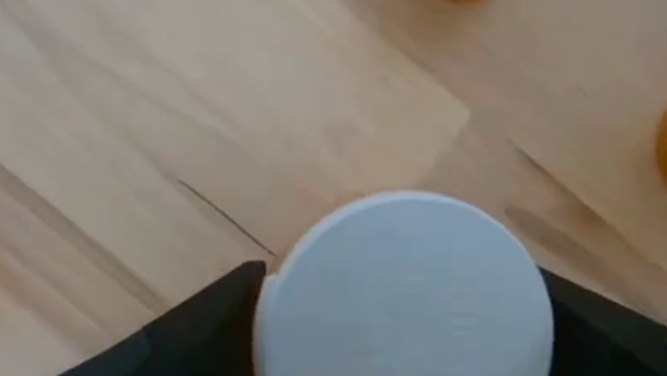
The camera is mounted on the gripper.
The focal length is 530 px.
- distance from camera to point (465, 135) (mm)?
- ~149 mm
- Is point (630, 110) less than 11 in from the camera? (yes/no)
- yes
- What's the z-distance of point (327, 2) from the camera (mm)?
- ~150 mm
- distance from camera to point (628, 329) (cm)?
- ~7.4 cm
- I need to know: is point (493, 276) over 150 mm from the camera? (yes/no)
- no
